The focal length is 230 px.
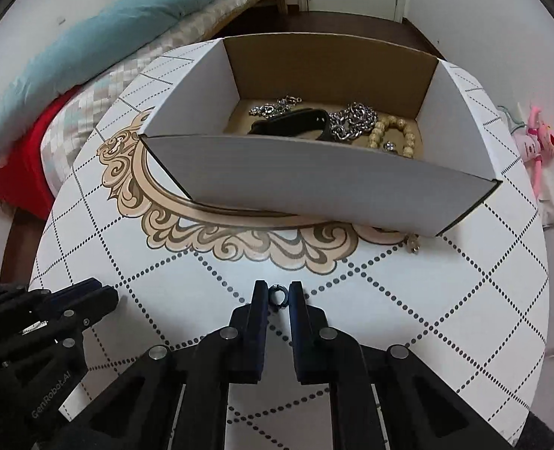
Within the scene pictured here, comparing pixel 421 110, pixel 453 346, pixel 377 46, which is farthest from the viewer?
pixel 421 110

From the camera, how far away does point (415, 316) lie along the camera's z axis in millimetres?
112

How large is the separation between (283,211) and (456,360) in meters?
0.153

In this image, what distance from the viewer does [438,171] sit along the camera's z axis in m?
0.075

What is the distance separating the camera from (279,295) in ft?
0.419

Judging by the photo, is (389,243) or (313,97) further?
(313,97)

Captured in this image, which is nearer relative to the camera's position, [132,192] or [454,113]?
[454,113]

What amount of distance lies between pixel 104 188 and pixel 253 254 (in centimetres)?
17.2

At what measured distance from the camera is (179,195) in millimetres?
163

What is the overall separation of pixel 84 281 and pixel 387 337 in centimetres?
19.9

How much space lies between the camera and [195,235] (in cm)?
14.9

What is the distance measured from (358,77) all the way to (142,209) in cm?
20.2

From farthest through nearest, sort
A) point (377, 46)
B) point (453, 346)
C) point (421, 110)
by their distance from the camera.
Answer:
point (421, 110), point (377, 46), point (453, 346)

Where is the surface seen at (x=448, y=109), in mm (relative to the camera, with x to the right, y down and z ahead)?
(112, -76, 106)

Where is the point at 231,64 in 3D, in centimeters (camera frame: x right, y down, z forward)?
(-3.9, -13.6, 16.0)

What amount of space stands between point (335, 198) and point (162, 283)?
0.121 meters

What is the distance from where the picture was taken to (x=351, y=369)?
6.0 centimetres

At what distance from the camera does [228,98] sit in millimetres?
175

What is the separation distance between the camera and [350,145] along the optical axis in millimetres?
79

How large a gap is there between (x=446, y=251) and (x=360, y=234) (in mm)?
64

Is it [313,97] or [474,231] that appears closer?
[474,231]

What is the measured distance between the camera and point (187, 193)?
148mm

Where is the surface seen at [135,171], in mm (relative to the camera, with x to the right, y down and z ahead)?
(-131, -50, 182)
